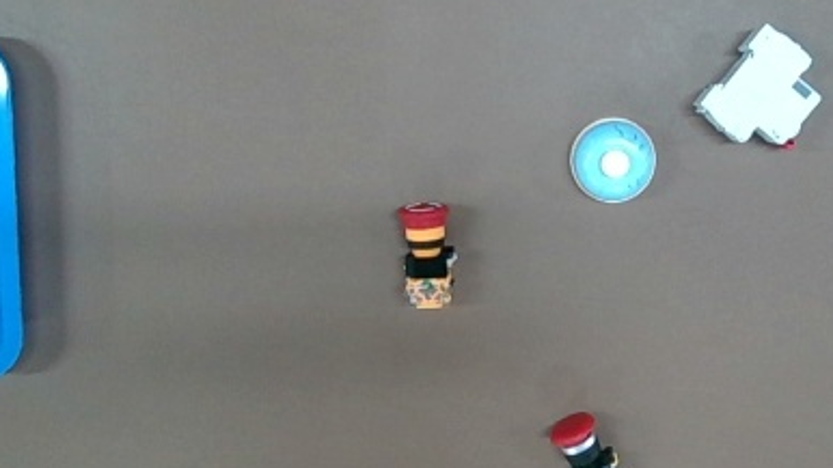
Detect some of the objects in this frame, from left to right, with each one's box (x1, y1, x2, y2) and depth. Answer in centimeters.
- toy figurine: [397, 203, 458, 311]; 62.8 cm
- blue round lid: [570, 119, 656, 203]; 60.6 cm
- white toy: [695, 26, 822, 147]; 59.8 cm

